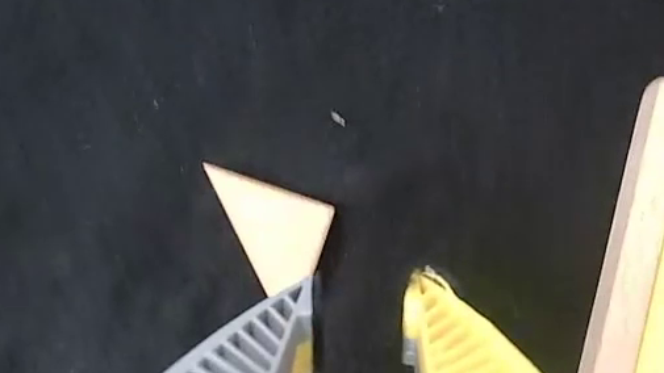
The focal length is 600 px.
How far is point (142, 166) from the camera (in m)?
0.158
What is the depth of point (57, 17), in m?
0.163
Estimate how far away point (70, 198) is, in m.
0.158
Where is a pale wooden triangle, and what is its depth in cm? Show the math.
Pixel: (275, 223)
Opposite edges: (234, 231), (305, 196)
Span in the image = sqrt((305 - 234)^2 + (231 - 196)^2) = 79 px
True span ≈ 2.0 cm
Depth = focal length * true span / span in the image = 600 * 2.0 / 79 = 15.2 cm
